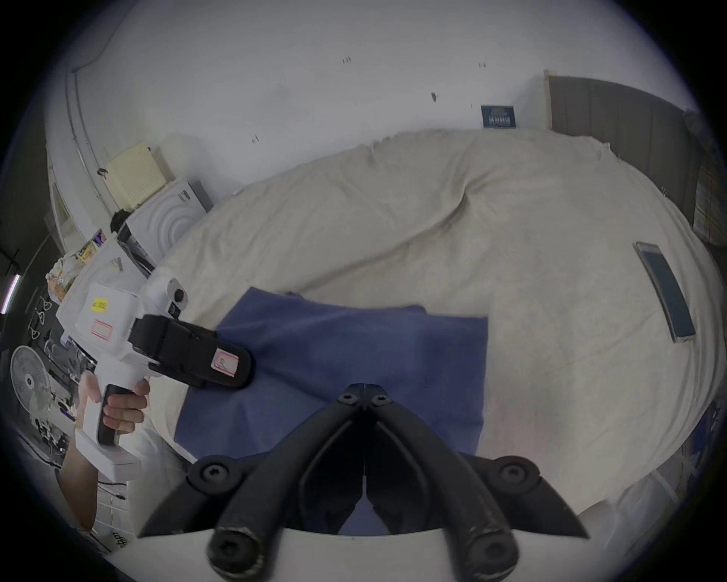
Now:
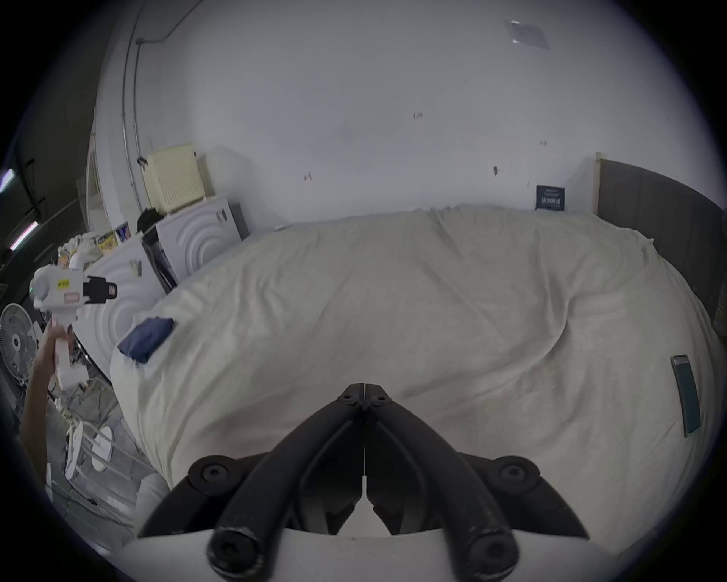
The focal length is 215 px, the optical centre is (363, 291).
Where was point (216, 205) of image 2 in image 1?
[177, 188]
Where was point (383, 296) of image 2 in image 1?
[301, 214]
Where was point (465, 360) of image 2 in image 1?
[353, 242]
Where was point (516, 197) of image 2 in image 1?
[461, 120]
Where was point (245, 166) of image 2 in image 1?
[197, 145]
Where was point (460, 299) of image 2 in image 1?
[364, 200]
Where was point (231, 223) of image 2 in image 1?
[194, 200]
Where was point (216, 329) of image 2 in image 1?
[181, 281]
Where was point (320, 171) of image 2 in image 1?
[265, 131]
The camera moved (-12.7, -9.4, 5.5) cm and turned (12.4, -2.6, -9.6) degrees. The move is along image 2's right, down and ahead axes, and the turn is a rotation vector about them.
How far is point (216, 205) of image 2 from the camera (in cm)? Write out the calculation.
In image 1: (177, 188)
Lens distortion: too large to triangulate
Estimated depth ≈ 109.9 cm
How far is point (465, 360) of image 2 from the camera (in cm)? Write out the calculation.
In image 1: (353, 242)
Lens distortion: too large to triangulate
Estimated depth ≈ 25.2 cm
